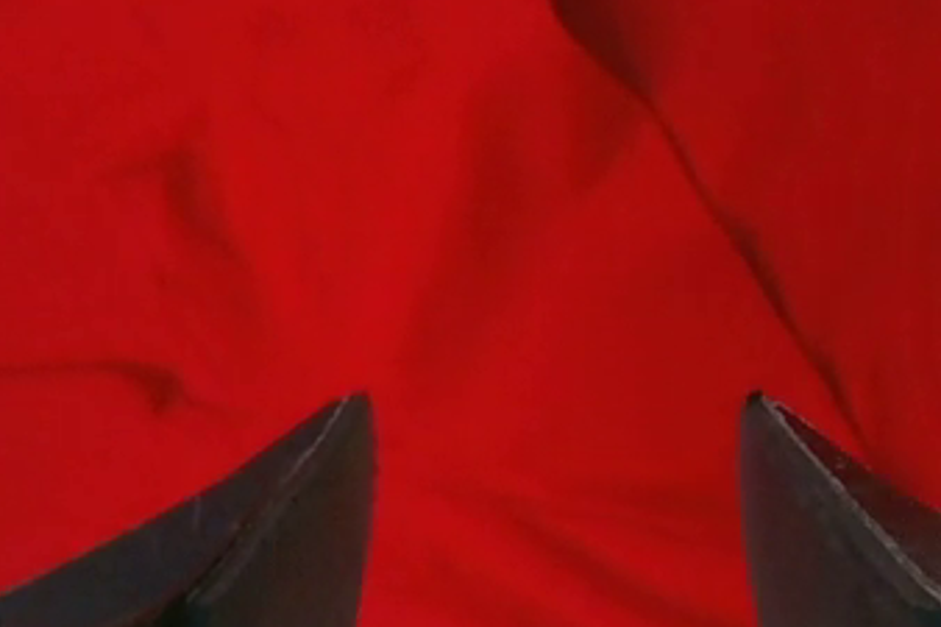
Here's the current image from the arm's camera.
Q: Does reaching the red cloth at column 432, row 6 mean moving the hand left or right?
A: Left, that's it.
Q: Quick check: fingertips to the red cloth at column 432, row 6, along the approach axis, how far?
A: Approximately 0.138 metres.
